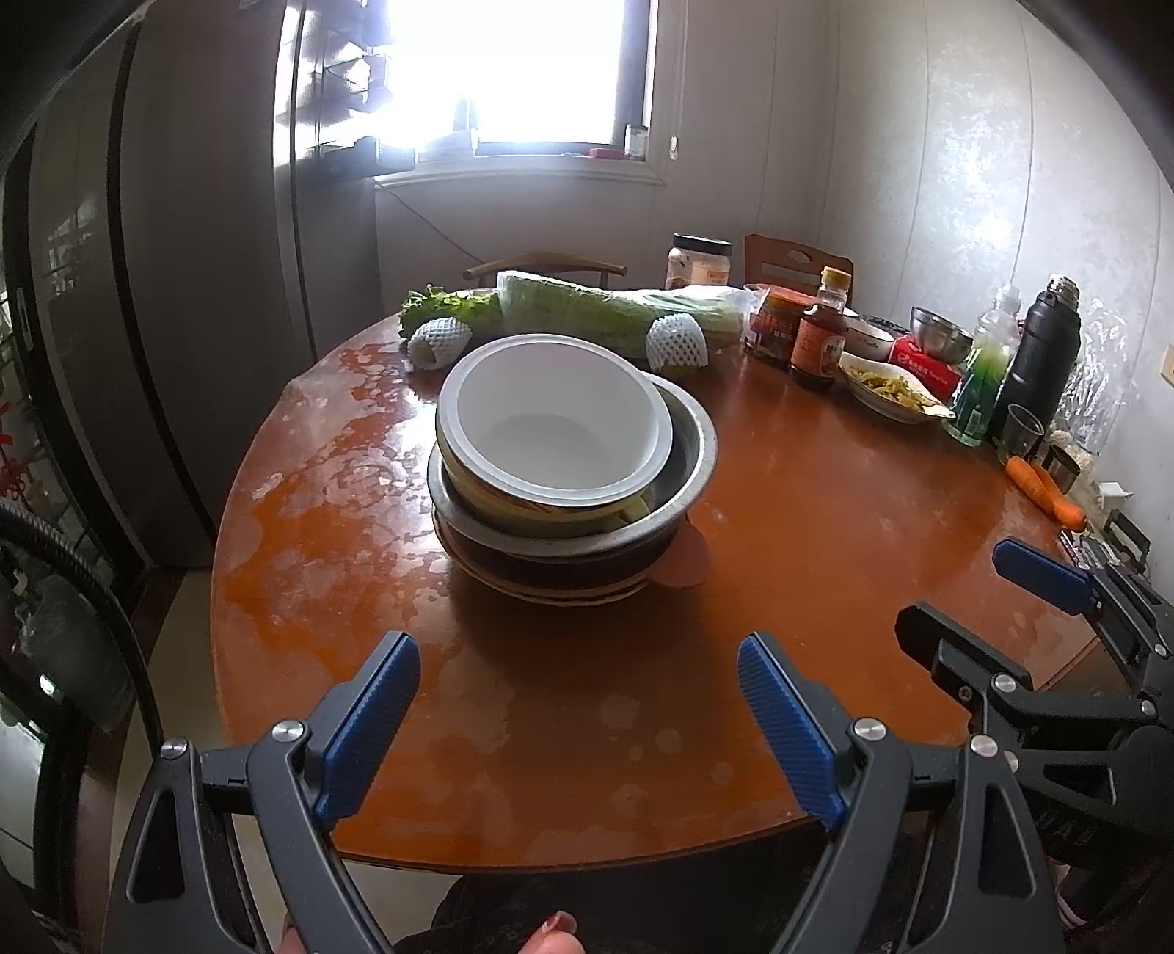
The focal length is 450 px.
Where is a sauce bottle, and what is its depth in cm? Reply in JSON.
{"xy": [817, 352], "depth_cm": 45.4}
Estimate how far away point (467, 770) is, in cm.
16.0
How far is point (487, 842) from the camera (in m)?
0.137
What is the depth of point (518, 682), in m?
0.194
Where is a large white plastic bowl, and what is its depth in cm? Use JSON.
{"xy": [552, 419], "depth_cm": 24.9}
